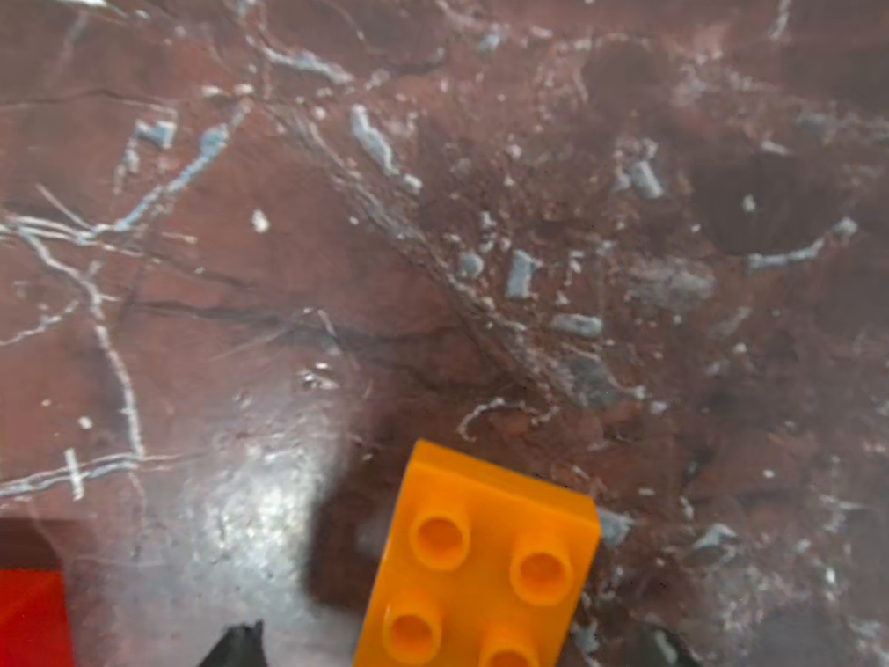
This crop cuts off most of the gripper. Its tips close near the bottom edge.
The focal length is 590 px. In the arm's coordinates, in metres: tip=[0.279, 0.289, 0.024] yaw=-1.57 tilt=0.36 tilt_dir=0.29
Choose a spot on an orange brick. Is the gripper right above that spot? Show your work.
Orange brick: pixel (495, 537)
Spot straight below the gripper: (447, 655)
Gap right in the picture: about 0.007 m
Gap up in the picture: about 0.019 m
Picture right, in the arm's axes = (cos(yaw), sin(yaw)) = (cos(-1.57), sin(-1.57)) = (0.001, -1.000)
Picture up, in the arm's axes = (-sin(yaw), cos(yaw)) = (1.000, 0.001)
Move = gap right * picture right + gap up * picture up = 0.007 * (0.001, -1.000) + 0.019 * (1.000, 0.001) = (0.019, -0.007) m
Goal = tip + move = (0.279, 0.289) + (0.019, -0.007) = (0.298, 0.282) m
Length of the move = sqrt(0.019^2 + (-0.007)^2) = 0.02025 m
Lined up (within 0.02 m)? 0.02025 >= 0.02, so no
